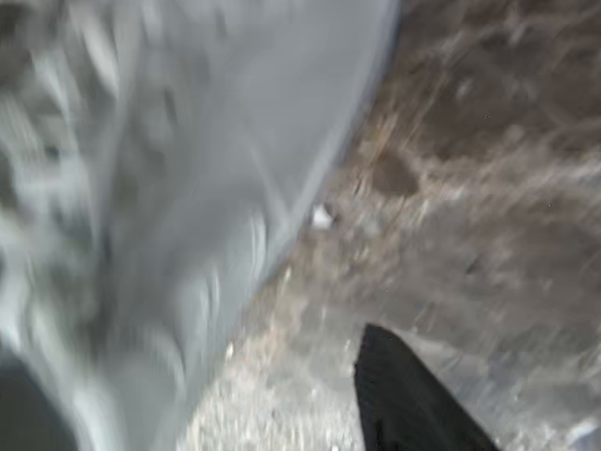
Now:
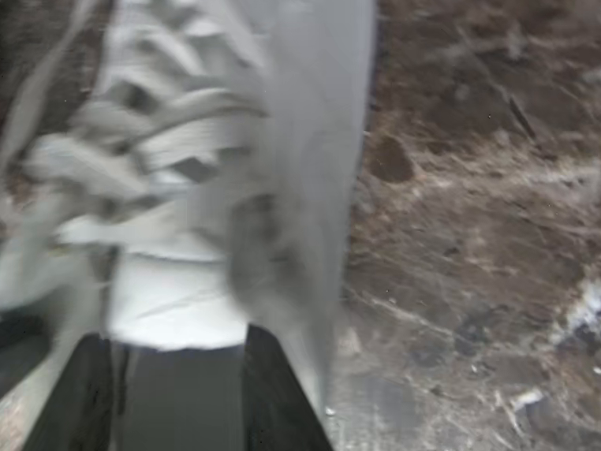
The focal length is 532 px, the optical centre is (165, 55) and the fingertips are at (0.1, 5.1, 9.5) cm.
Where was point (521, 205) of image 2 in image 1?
[547, 208]
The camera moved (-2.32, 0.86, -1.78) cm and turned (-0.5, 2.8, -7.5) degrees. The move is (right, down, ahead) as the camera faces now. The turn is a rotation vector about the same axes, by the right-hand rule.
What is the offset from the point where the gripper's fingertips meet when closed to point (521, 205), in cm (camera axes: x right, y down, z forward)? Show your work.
In image 1: (547, 208)
Lens distortion: small
Without the rotation = (547, 208) rotated by (0.5, -2.8, 7.5) degrees = (486, 243)
Parallax in y = 243 - 205 = 38 px
Pixels from centre = 243 - 55 = 188 px
Depth = (focal length * move down - pixels from centre * move ahead) / parallax = (532 * 0.86 - 188 * (-1.78)) / 38 = (457.52 - (-334.64)) / 38 = 792.16 / 38 = 20.8 cm
Right of the camera ≈ 13.9 cm
Down from the camera ≈ 5.5 cm
From the fingertips = (right, down, depth) - fingertips = (13.9, 5.5, 20.8) - (0.1, 5.1, 9.5) = (13.8, 0.4, 11.3) cm
Between the fingers? no
